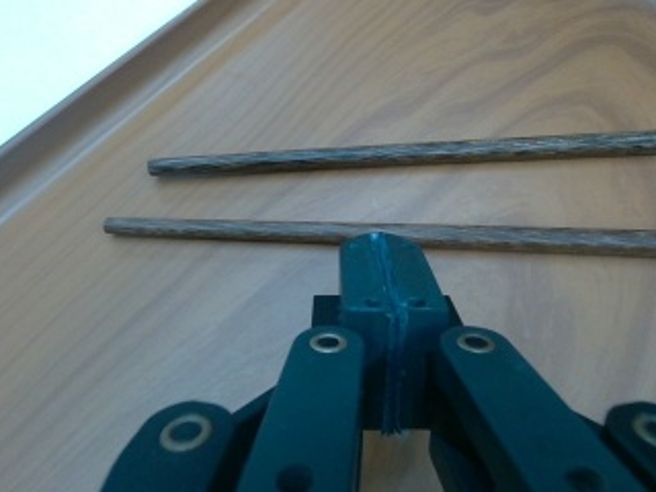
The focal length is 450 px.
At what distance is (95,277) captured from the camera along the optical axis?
0.401 feet

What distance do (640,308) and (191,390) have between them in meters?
0.115

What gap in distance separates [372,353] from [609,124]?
12.0cm

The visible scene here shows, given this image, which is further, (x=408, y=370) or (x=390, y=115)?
(x=390, y=115)

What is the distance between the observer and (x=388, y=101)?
0.147m

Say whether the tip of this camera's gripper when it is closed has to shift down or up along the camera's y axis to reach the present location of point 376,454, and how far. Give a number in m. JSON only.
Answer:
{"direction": "down", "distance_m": 0.037}

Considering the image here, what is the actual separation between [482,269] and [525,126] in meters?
0.054

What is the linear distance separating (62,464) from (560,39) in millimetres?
198

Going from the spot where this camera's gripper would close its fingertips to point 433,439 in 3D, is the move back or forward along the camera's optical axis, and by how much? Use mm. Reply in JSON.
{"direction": "back", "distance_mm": 40}

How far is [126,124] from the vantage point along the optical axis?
14.6cm

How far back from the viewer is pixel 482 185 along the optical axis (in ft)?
0.430

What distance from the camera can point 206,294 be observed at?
0.119 m

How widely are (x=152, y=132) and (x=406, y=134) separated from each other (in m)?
0.082

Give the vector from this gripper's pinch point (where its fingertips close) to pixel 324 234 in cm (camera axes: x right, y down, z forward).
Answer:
(-1.1, -1.1, 1.0)

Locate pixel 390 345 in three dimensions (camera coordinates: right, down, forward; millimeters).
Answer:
(10, 16, 72)

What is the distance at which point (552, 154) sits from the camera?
5.29 inches

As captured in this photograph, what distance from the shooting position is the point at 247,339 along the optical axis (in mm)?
113

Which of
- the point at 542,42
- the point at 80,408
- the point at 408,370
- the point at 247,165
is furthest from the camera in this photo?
the point at 542,42

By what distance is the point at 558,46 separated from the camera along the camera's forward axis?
15.6 centimetres

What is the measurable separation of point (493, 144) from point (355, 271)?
7.6cm

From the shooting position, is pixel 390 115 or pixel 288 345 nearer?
pixel 288 345

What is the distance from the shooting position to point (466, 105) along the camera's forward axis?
145 mm

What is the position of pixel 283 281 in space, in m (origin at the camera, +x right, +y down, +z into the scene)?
(-0.012, 0.010, 0.120)

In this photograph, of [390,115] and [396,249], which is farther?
[390,115]

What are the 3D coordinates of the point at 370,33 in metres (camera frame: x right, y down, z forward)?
(0.015, -0.077, 0.161)

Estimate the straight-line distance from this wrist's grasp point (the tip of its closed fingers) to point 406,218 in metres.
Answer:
0.024

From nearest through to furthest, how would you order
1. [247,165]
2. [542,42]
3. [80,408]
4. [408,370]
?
[408,370] < [80,408] < [247,165] < [542,42]
